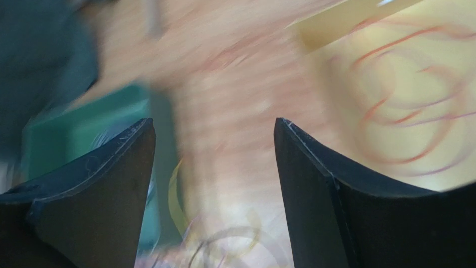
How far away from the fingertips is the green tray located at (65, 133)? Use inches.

I'd put it at 15.7in.

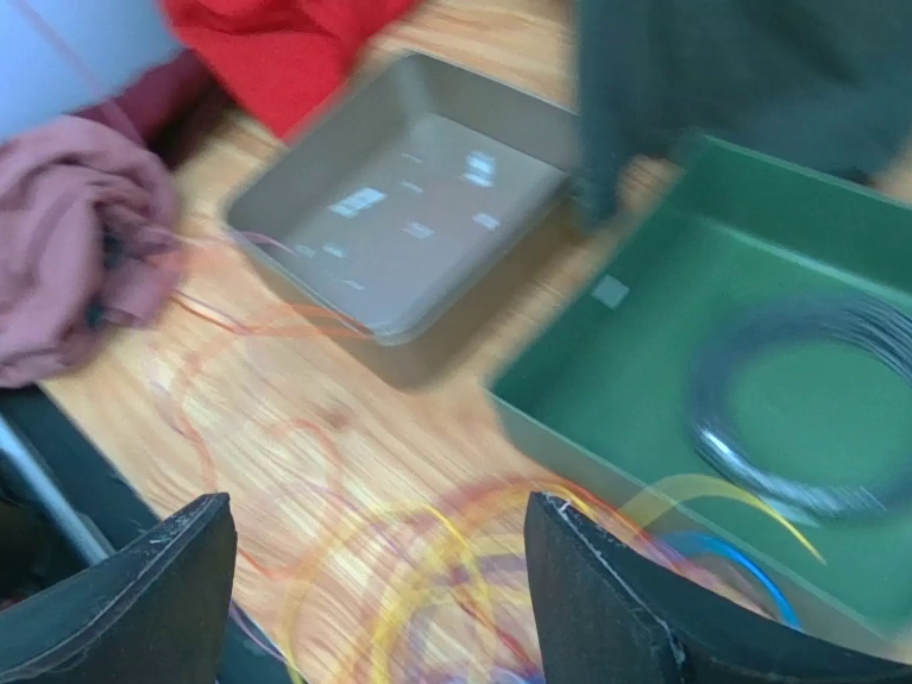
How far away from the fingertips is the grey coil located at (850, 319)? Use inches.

I'd put it at 13.4in.

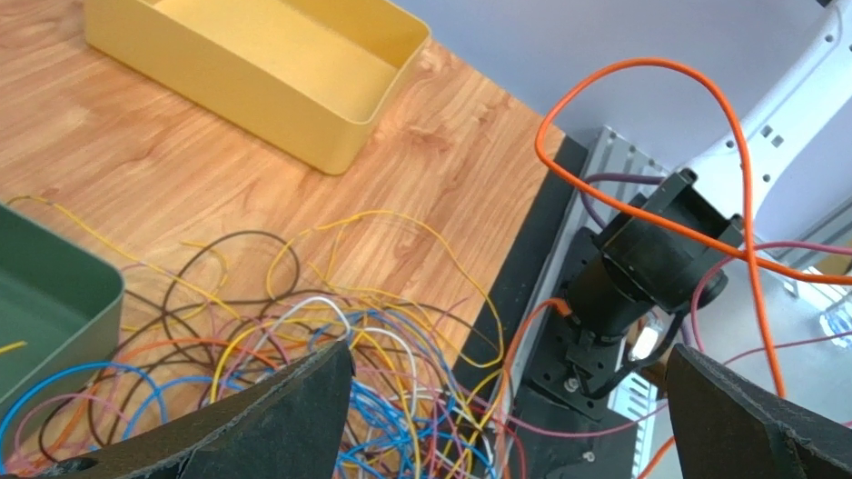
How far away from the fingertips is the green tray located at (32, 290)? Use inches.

I'd put it at 11.4in.

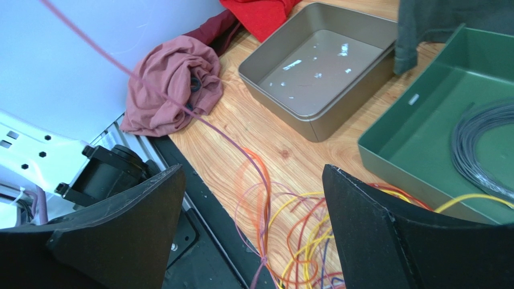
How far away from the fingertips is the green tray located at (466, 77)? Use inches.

I'd put it at 12.9in.

